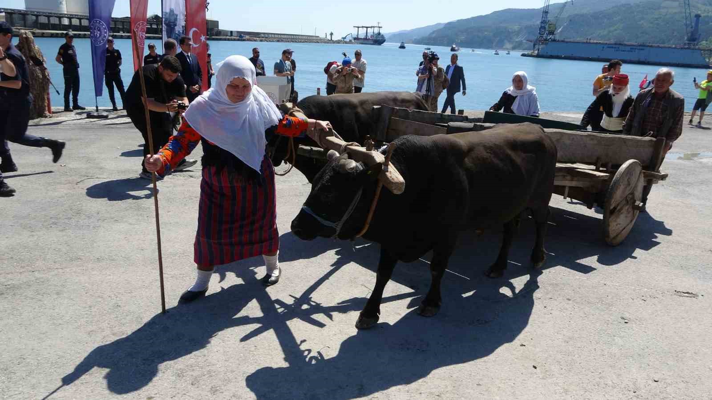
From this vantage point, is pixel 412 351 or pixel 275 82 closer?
pixel 412 351

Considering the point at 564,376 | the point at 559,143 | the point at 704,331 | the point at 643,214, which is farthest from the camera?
the point at 643,214

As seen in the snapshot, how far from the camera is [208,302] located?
4.21m

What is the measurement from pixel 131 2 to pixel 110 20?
44.0 inches

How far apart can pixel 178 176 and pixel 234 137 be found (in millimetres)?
4397

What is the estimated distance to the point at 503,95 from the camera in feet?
26.7

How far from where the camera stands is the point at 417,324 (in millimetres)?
4035

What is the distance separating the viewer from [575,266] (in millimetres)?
5289

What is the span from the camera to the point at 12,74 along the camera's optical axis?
21.6ft

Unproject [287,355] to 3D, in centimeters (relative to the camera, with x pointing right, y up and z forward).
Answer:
(-47, -107, 352)

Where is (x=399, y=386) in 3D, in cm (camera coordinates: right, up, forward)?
(28, -119, 325)

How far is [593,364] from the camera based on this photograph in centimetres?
359

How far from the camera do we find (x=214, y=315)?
157 inches

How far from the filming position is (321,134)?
4.34 metres

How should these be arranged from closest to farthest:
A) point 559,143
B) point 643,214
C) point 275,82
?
point 559,143, point 643,214, point 275,82

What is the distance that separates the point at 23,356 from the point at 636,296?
491 centimetres

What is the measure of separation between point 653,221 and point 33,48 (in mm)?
12050

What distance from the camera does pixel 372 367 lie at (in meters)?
3.43

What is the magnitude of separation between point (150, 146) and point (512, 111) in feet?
18.9

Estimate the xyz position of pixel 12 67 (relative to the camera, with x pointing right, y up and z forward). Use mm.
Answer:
(-4403, 1701, 6535)

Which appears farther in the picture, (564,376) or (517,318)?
(517,318)

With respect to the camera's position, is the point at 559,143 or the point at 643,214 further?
the point at 643,214

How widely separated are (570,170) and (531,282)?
1431 millimetres
